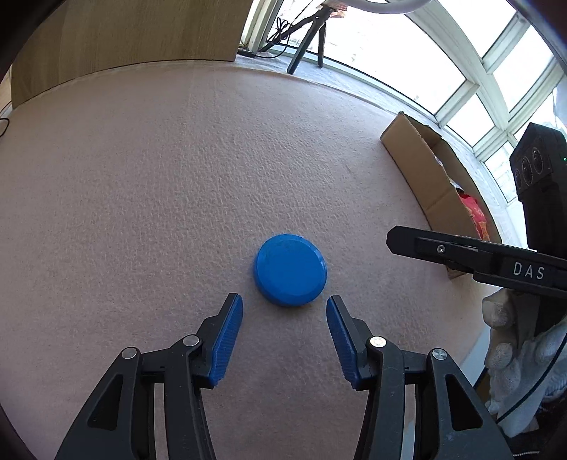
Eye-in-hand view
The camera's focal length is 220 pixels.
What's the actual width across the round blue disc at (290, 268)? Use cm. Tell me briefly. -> roughly 4.9 centimeters
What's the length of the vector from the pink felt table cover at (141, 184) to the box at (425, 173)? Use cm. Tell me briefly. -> It comes to 32.8 centimeters.
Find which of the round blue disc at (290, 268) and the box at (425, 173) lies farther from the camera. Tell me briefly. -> It would be the box.
